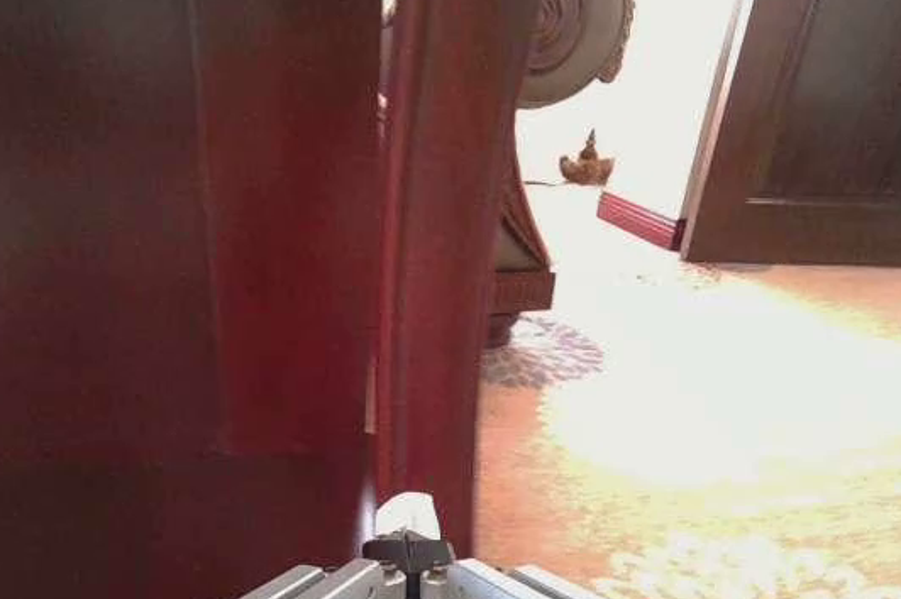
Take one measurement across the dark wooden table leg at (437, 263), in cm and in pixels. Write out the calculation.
Real span ≈ 7.0 cm
Edges: (383, 257), (492, 270)
Span in pixels = sqrt((492 - 383)^2 + (270 - 257)^2) = 110 px
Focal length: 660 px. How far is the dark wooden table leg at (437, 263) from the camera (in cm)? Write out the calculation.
Depth = focal length * real span / span in pixels = 660 * 7.0 / 110 = 42.0 cm
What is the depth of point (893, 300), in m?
1.616
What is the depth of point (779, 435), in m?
1.047
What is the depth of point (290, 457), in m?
0.856
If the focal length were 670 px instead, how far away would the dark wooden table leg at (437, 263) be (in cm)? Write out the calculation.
Depth = focal length * real span / span in pixels = 670 * 7.0 / 110 = 42.6 cm
